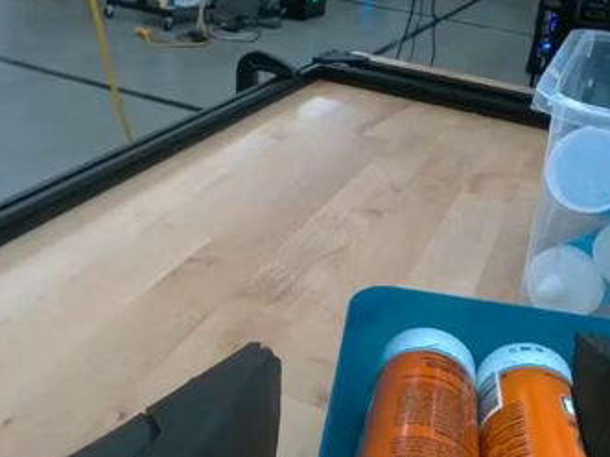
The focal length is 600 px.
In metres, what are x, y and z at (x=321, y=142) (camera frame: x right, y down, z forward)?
(0.020, -0.092, 0.648)

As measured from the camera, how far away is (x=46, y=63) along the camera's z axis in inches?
136.09

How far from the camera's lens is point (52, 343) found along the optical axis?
0.351 metres

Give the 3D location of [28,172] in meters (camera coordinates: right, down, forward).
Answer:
(-1.012, -0.205, 2.319)

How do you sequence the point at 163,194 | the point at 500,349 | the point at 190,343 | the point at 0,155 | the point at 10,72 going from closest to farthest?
1. the point at 500,349
2. the point at 190,343
3. the point at 163,194
4. the point at 0,155
5. the point at 10,72

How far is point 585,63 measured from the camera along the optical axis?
46.2 cm

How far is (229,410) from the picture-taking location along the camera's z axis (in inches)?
3.04

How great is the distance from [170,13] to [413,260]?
441.2 cm

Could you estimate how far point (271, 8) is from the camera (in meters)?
4.787

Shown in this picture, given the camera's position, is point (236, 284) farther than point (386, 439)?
Yes

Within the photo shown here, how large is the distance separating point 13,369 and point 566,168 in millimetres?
313

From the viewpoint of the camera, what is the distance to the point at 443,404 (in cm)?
24.1

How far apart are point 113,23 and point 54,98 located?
1.498 meters

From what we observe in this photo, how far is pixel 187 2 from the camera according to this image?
14.540 feet

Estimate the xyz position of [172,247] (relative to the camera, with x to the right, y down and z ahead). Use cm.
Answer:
(-9.6, 1.5, 44.9)

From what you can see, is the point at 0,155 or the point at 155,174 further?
the point at 0,155

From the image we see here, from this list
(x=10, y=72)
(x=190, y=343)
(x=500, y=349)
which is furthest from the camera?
(x=10, y=72)

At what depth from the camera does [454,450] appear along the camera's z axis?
22.0 centimetres

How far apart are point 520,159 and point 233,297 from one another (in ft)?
1.322

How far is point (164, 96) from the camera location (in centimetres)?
310.4

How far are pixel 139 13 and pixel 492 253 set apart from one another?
4564 millimetres

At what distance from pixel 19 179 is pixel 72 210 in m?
1.977

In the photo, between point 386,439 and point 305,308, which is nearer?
point 386,439
